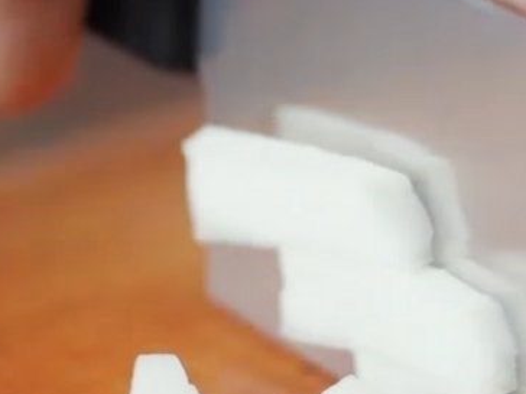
What's the overall length of the white sliced food piece at (301, 199), in millimeters?

26 mm.

Please work out how wide the white sliced food piece at (301, 199) is. I need it in millimeters.

10 mm.

